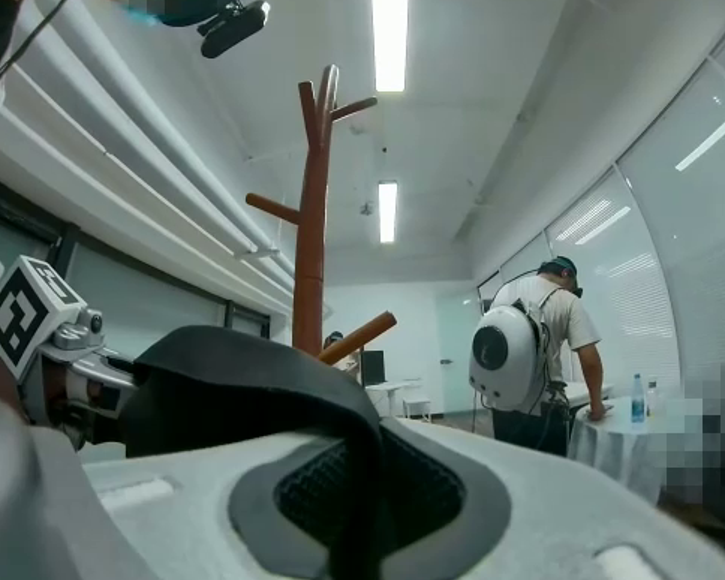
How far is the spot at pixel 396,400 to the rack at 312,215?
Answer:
about 4.06 meters
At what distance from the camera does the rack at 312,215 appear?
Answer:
about 0.27 meters
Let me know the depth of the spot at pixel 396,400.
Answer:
about 3.70 meters
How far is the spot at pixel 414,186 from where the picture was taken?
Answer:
about 3.11 meters
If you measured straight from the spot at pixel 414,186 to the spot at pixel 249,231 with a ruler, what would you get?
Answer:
about 2.45 meters
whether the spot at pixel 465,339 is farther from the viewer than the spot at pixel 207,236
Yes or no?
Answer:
yes
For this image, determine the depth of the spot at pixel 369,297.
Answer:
about 4.38 meters
